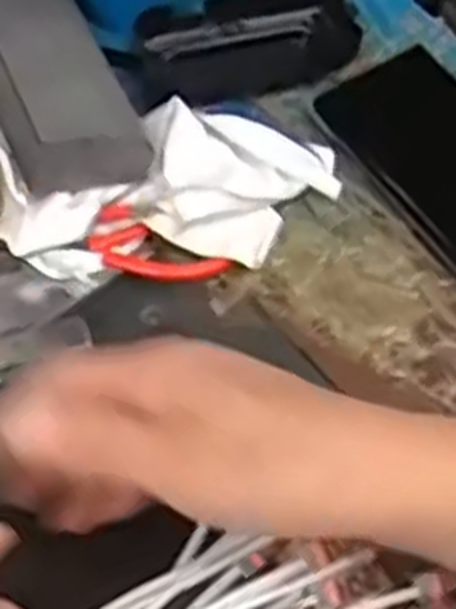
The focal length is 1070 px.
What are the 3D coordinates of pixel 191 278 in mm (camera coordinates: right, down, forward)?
(-17, -12, 498)

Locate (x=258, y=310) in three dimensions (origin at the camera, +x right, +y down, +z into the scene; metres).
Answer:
(0.014, 0.003, 0.492)

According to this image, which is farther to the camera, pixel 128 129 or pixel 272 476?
pixel 128 129

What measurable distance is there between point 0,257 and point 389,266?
181mm

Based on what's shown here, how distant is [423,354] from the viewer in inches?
18.94

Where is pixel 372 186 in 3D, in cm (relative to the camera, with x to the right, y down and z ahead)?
(6.9, -5.6, 52.9)

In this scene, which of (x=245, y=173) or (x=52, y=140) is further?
(x=245, y=173)

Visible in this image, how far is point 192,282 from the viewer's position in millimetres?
499

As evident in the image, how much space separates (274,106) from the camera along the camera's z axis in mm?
558

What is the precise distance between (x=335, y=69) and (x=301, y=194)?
0.306 ft

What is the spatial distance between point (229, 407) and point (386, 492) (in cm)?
5.8

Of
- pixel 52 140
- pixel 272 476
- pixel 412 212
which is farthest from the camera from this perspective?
pixel 412 212

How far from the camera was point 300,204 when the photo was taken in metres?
0.522

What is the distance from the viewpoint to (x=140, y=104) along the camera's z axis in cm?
54.4

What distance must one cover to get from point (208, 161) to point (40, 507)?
188 millimetres

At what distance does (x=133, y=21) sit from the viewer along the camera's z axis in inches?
21.65

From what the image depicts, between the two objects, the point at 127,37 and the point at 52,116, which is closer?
the point at 52,116

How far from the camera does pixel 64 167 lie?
479 mm

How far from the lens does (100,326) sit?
0.488 metres

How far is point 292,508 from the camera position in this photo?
348 millimetres

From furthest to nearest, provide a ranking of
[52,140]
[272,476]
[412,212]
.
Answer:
[412,212]
[52,140]
[272,476]

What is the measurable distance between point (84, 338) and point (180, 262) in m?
0.067

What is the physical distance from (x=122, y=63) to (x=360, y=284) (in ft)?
0.541
